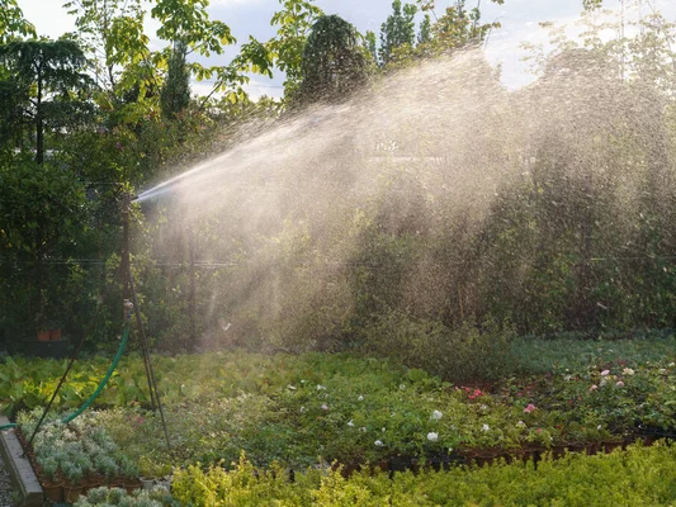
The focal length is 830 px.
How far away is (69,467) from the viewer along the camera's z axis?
4922mm

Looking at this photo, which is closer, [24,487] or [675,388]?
[24,487]

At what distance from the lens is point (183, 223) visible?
9.82 metres

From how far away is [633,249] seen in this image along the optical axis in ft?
35.1

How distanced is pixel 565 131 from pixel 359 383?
5392mm

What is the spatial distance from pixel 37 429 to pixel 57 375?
1.96 metres

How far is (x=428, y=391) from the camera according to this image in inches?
278

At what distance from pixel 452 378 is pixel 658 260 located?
14.5 ft

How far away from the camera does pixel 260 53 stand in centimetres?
1706

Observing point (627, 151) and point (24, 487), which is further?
point (627, 151)

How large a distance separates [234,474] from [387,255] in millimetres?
5349

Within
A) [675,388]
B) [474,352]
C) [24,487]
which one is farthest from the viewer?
[474,352]

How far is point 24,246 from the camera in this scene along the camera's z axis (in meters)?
9.06

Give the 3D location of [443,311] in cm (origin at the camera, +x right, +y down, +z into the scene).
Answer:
(127, 70, 1003)

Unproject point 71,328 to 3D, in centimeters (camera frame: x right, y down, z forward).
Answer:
(-305, 86, 952)

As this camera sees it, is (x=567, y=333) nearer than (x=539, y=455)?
No

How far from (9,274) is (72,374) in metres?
2.44

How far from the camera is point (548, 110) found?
421 inches

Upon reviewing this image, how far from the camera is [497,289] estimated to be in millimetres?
10059

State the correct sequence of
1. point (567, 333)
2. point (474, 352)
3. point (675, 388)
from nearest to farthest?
point (675, 388) < point (474, 352) < point (567, 333)

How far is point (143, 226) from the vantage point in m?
9.70

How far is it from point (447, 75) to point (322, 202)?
351cm

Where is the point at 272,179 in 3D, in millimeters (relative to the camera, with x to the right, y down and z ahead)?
(-818, -921, 10306)
